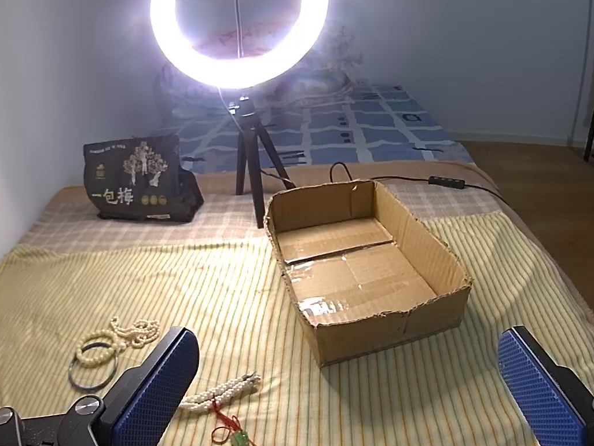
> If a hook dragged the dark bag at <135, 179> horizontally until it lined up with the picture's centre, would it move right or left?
right
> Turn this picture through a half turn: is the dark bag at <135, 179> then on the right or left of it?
right
